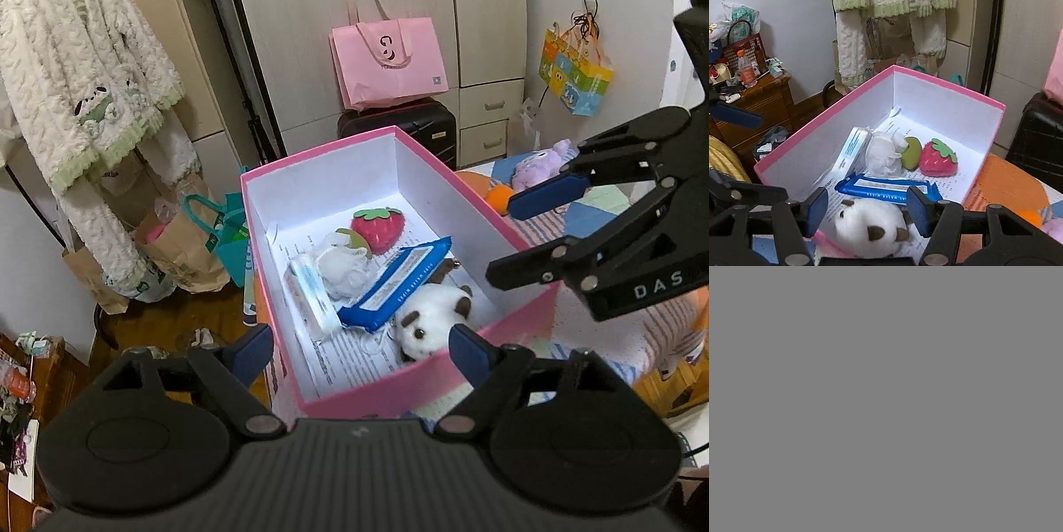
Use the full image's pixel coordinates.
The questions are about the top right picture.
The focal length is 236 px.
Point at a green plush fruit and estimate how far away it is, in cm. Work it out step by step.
Location: (912, 157)
Opposite edges: (909, 170), (914, 137)
Size in pixels = √((914 - 909)² + (170 - 137)²) = 33 px
Physical size ≈ 5.3 cm
Depth = focal length × physical size / size in pixels = 236 × 5.3 / 33 = 37.9 cm
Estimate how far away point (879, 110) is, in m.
0.419
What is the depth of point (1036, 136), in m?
0.690
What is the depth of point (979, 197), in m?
0.317
